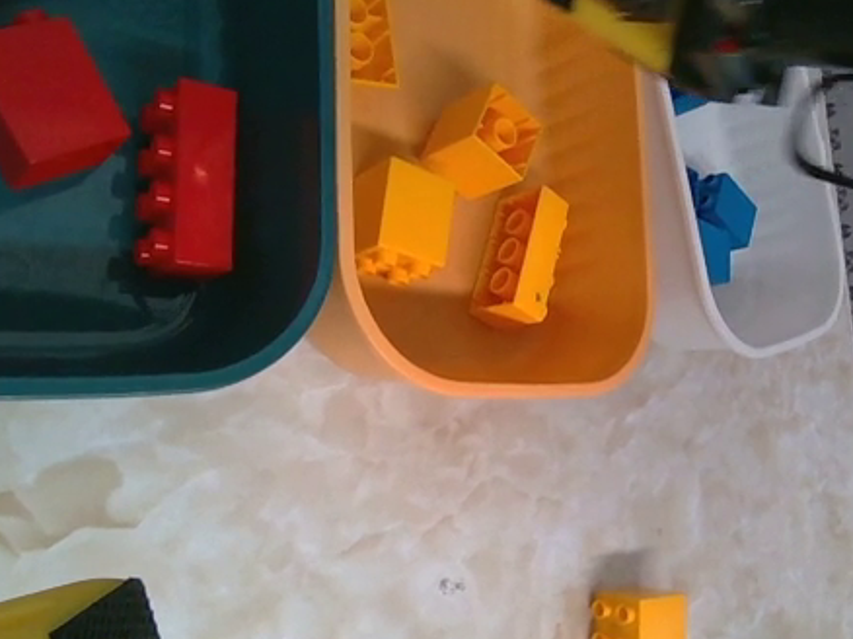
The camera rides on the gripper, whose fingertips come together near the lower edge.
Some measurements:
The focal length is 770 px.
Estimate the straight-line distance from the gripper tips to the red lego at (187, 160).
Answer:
Approx. 21.6 cm.
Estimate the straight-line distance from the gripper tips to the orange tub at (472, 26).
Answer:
Approx. 34.9 cm.
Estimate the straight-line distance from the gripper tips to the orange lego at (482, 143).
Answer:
Approx. 25.9 cm.
